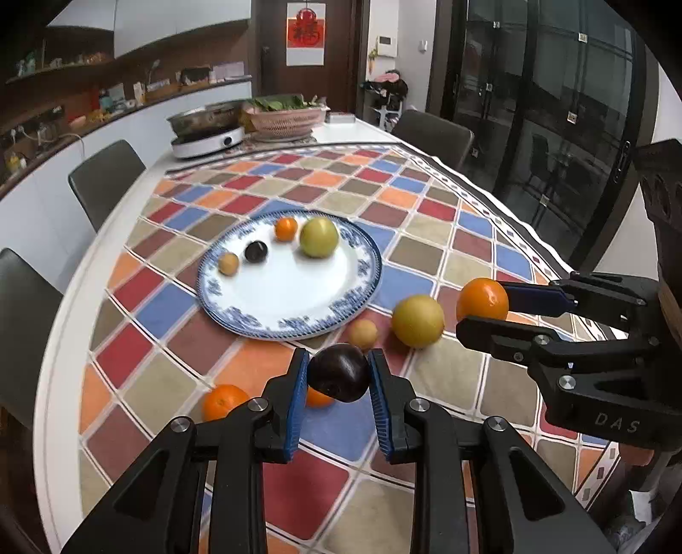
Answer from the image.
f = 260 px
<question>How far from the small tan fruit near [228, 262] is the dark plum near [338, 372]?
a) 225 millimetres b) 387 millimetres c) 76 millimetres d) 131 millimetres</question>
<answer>a</answer>
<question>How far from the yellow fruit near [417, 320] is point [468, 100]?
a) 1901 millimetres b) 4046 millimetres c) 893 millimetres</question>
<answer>a</answer>
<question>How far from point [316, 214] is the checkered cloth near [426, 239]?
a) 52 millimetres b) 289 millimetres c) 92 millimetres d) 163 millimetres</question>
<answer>d</answer>
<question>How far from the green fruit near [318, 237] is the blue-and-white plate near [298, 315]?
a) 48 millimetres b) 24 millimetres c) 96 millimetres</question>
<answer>c</answer>
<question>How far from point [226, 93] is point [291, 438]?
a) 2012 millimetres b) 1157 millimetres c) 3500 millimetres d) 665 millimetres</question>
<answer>a</answer>
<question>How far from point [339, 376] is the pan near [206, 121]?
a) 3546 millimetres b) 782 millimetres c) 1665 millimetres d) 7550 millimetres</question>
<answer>b</answer>
